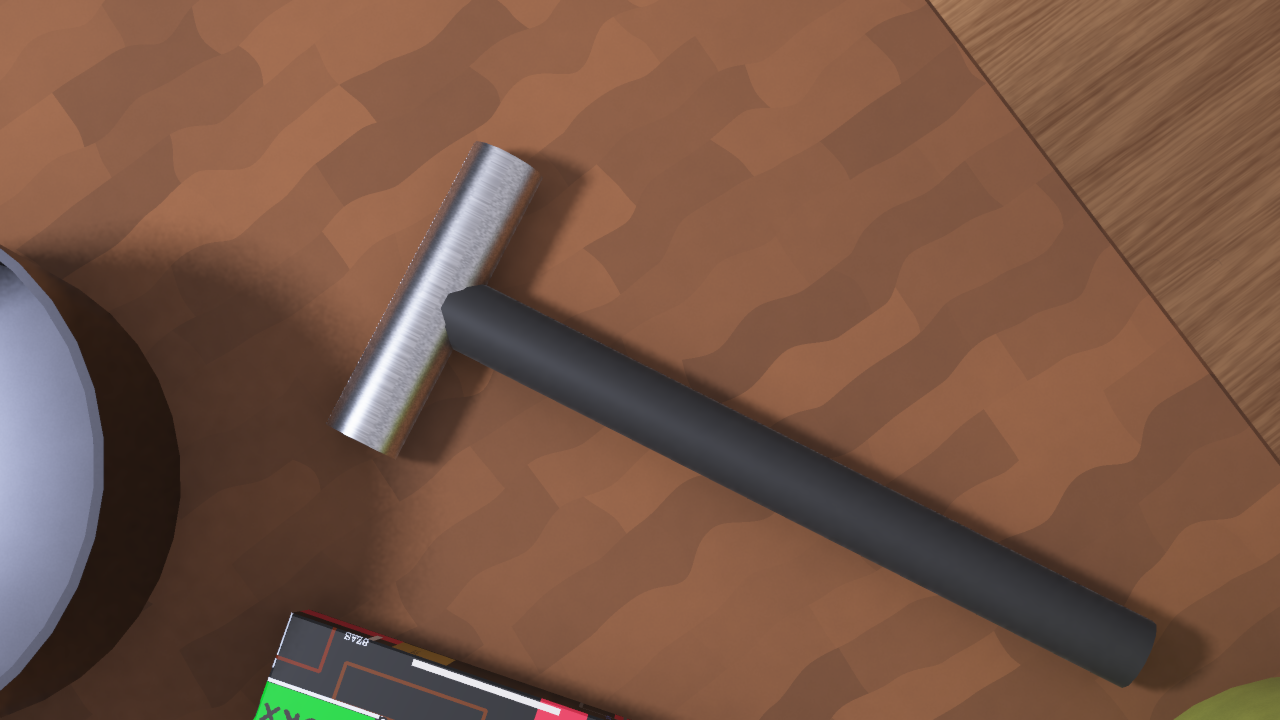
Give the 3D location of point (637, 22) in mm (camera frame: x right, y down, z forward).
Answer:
(-1, -121, 615)

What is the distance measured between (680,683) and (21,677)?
215 millimetres

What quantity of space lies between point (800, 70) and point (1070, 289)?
4.86 inches

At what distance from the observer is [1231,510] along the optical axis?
1.957 ft

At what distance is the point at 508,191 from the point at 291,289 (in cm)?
8.7

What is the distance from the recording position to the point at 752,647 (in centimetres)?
59.1

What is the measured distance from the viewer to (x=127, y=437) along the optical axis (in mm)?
531

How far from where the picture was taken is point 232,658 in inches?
23.22

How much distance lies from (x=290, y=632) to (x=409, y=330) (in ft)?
0.350

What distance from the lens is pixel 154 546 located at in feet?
1.874

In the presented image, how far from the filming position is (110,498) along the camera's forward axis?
0.510 m

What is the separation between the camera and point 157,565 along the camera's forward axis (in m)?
0.584

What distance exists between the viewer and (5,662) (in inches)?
23.04

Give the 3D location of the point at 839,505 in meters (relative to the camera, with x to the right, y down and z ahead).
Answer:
(0.067, 0.049, 0.571)

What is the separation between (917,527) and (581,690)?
0.420 ft

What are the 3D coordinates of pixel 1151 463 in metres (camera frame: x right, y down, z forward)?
(0.179, 0.036, 0.598)

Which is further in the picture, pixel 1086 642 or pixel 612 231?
pixel 612 231

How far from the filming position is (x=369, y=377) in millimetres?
575
